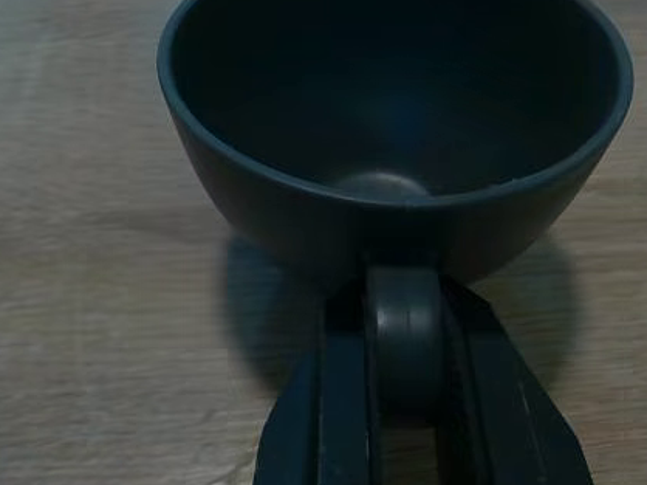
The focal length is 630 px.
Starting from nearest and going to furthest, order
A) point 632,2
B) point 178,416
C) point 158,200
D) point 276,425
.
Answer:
1. point 276,425
2. point 178,416
3. point 158,200
4. point 632,2

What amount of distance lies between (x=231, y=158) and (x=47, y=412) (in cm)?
8.8

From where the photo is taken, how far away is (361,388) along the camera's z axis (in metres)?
0.075

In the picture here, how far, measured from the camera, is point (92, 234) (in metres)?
0.179

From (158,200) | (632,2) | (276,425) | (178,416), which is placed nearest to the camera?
(276,425)

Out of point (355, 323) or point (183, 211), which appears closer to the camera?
point (355, 323)

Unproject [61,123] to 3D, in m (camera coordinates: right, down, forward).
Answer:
(-0.089, -0.040, 0.211)

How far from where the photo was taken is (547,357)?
15.9cm

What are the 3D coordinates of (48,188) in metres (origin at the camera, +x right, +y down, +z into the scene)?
(-0.084, -0.017, 0.191)

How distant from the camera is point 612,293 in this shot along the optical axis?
169 mm

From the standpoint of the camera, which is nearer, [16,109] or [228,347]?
[228,347]

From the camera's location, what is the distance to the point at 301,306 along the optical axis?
0.168m

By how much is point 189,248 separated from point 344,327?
10.2 cm

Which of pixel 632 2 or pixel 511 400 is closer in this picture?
pixel 511 400

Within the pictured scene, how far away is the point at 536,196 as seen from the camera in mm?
96

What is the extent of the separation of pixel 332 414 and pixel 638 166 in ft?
0.551

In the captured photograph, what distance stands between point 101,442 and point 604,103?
12.6cm

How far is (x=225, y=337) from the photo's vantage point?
160mm

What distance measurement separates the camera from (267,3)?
0.474ft

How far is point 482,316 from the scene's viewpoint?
88 mm

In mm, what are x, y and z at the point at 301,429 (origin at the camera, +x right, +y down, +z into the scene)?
(-3, 21, 73)

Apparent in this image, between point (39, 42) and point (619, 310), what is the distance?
8.93 inches
